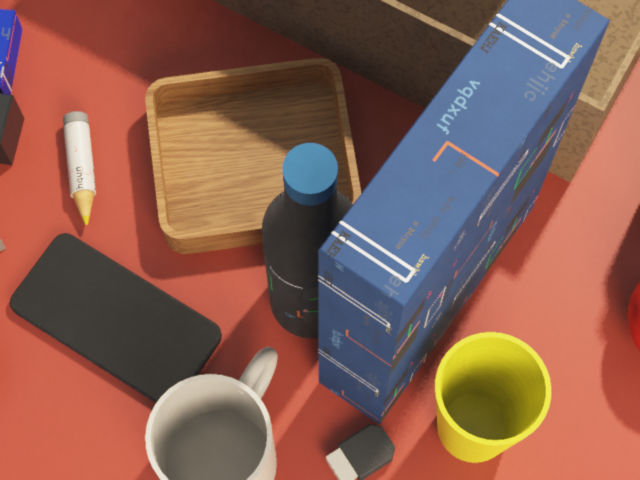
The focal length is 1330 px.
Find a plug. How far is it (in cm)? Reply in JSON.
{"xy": [362, 454], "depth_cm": 88.7}
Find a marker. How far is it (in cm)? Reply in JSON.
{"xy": [79, 161], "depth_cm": 95.5}
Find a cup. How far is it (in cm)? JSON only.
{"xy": [489, 395], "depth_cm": 90.5}
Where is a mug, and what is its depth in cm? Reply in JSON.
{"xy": [215, 427], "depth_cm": 90.3}
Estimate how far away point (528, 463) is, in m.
0.90
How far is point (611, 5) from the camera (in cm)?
101.6
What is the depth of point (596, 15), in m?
0.71
